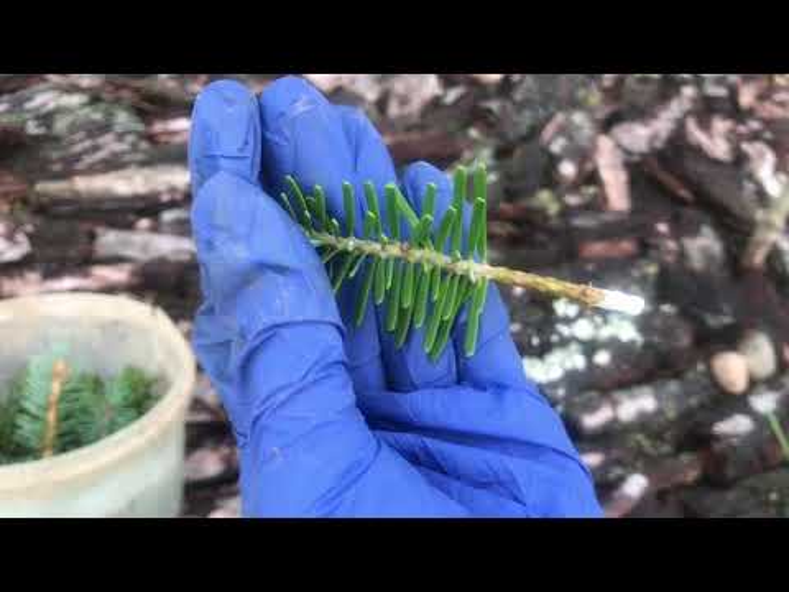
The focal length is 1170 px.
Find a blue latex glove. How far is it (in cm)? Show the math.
Position in the image: (337, 370)
Endpoints: (196, 104), (469, 515)
Apparent size = sqrt((469 - 196)^2 + (515 - 104)^2) = 493 px
Physical size ≈ 15.9 cm
Depth = focal length * physical size / apparent size = 1170 * 15.9 / 493 = 37.7 cm
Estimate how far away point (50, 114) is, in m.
0.525
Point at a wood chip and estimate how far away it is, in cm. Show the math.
Position in the image: (612, 175)
Endpoints: (604, 135), (622, 211)
Apparent size = sqrt((622 - 604)^2 + (211 - 135)^2) = 78 px
Physical size ≈ 3.8 cm
Depth = focal length * physical size / apparent size = 1170 * 3.8 / 78 = 57.0 cm
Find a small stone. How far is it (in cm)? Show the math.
Position in the image: (758, 354)
Endpoints: (750, 331), (766, 379)
Apparent size = sqrt((766 - 750)^2 + (379 - 331)^2) = 51 px
Physical size ≈ 2.2 cm
Depth = focal length * physical size / apparent size = 1170 * 2.2 / 51 = 50.5 cm
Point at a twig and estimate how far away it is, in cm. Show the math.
Position in the image: (489, 272)
Endpoints: (311, 235), (643, 308)
Apparent size = sqrt((643 - 311)^2 + (308 - 235)^2) = 340 px
Physical size ≈ 9.6 cm
Depth = focal length * physical size / apparent size = 1170 * 9.6 / 340 = 33.0 cm
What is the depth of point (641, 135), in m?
0.578
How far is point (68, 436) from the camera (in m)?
0.414
